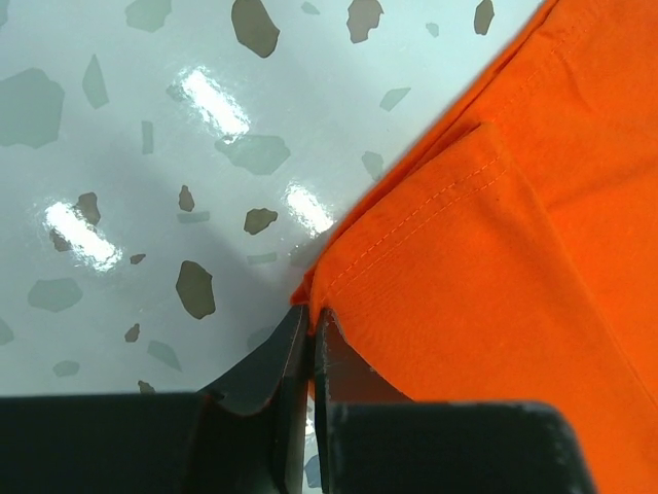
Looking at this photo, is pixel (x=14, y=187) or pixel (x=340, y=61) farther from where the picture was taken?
Pixel (x=340, y=61).
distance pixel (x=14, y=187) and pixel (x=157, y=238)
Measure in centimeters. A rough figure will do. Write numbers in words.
Four centimetres.
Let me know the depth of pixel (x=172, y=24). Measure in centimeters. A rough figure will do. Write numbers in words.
Thirteen centimetres.
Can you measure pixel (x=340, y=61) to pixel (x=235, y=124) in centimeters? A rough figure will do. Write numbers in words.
Four centimetres.
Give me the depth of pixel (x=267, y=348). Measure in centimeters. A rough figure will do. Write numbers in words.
Ten centimetres.
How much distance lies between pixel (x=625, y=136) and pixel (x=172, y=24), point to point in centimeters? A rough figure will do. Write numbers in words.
Nineteen centimetres.
